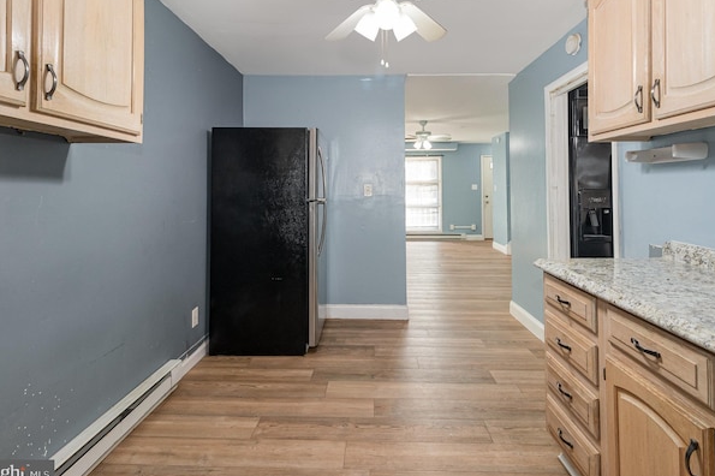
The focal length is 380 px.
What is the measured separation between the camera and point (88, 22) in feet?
4.00

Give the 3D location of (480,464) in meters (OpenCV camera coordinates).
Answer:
(0.53, 0.99, 1.67)

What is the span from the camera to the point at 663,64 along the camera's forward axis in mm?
1347

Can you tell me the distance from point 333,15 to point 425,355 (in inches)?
95.5

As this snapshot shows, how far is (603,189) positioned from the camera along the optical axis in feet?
10.1

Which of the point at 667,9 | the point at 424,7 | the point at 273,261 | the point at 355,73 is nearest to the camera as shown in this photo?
the point at 667,9

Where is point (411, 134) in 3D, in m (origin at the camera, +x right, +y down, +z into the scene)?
(1.09, -2.11, 7.63)

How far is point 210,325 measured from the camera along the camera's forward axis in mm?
2875

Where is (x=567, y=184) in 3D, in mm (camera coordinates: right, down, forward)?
(1608, -410, 2895)

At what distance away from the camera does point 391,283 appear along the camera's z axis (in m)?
3.69

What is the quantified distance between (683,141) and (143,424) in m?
2.89

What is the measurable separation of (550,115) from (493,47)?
688 millimetres

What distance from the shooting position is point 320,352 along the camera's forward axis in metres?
2.90

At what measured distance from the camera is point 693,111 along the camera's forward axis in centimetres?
125

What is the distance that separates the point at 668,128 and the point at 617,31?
1.50 ft

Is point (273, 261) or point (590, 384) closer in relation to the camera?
point (590, 384)

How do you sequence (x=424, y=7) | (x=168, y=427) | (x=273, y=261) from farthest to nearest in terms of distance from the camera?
(x=273, y=261) → (x=424, y=7) → (x=168, y=427)

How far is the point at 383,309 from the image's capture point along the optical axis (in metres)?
3.69

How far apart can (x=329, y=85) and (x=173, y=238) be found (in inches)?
82.6

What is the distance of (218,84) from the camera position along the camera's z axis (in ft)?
9.93

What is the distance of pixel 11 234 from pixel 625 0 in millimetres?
2481

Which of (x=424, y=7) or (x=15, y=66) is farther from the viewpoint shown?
(x=424, y=7)

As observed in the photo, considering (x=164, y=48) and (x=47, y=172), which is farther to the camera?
(x=164, y=48)
